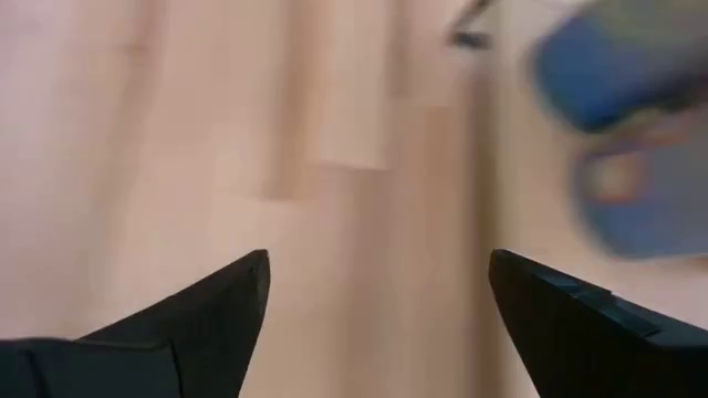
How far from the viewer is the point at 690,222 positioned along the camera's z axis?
5.47 inches

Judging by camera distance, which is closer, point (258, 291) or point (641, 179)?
point (258, 291)

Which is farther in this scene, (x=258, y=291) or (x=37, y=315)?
(x=37, y=315)

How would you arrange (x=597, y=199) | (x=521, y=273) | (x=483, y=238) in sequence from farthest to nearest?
1. (x=483, y=238)
2. (x=597, y=199)
3. (x=521, y=273)

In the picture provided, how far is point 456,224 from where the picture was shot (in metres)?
0.218

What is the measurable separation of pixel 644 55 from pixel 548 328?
143 mm

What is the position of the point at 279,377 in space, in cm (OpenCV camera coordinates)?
(-3.5, 8.5, 17.1)

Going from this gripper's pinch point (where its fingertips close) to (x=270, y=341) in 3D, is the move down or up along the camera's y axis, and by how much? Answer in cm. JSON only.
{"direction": "down", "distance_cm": 5.0}

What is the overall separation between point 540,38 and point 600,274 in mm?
139

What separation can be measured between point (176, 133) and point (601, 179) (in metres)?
0.216

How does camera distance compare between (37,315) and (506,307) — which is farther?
(37,315)

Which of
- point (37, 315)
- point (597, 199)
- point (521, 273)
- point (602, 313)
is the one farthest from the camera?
point (597, 199)

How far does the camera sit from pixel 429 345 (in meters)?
0.195

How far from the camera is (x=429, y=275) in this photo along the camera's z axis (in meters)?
0.205

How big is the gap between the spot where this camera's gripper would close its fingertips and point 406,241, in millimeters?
100

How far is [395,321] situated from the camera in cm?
19.3

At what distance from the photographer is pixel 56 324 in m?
0.153

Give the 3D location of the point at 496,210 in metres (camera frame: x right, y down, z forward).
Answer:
(0.076, 0.005, 0.188)

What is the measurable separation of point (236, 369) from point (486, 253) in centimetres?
17.5

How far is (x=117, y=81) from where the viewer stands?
18.6 centimetres

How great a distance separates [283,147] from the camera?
0.660 feet

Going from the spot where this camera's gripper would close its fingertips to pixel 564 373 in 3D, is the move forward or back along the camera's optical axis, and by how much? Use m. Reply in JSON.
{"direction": "back", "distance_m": 0.034}

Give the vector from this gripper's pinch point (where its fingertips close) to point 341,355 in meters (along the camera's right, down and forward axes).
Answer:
(-0.016, 0.060, 0.072)

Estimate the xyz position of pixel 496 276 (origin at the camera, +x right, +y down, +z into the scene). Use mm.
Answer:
(42, 22, 104)

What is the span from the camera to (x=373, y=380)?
18.2cm

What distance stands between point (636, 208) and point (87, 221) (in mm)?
249

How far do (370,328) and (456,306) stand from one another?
0.053m
